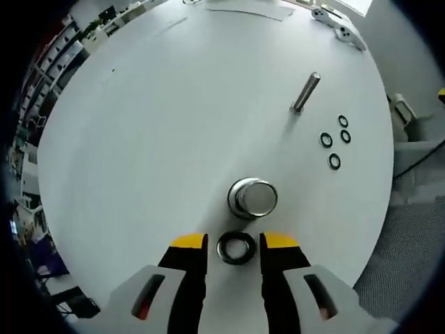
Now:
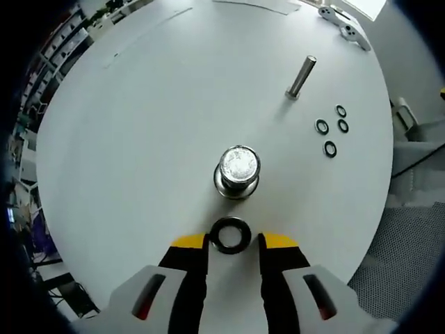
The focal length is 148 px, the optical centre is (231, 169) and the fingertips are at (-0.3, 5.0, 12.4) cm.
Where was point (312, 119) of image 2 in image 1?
[316, 133]
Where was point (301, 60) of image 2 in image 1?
[303, 71]
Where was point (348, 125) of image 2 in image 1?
[350, 135]
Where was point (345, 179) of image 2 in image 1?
[349, 188]
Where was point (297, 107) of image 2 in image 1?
[302, 122]
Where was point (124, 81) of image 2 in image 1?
[123, 96]
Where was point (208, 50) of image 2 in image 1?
[208, 63]
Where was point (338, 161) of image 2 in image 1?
[342, 171]
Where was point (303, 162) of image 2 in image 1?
[309, 176]
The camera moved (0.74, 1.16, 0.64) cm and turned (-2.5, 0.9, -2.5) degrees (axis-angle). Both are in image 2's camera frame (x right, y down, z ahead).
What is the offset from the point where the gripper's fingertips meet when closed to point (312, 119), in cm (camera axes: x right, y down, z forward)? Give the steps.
Same point in image 1: (316, 133)
Lens distortion: too large to triangulate
Depth by eye ≈ 14.3 cm
Right of the camera ≈ 9.2 cm
Down from the camera ≈ -5.7 cm
From the fingertips = (right, down, depth) - fingertips = (9.2, -5.7, 14.3) - (-0.3, 5.0, 12.4) = (9.5, -10.7, 1.9) cm
Is that point where the fingertips would close? no
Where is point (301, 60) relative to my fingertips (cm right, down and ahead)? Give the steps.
Same point in image 1: (303, 71)
Lens distortion: too large to triangulate
Depth by eye ≈ 16.1 cm
Right of the camera ≈ 10.7 cm
Down from the camera ≈ -16.6 cm
From the fingertips = (right, down, depth) - fingertips = (10.7, -16.6, 16.1) - (-0.3, 5.0, 12.4) = (11.0, -21.6, 3.7) cm
Is that point where the fingertips would close? no
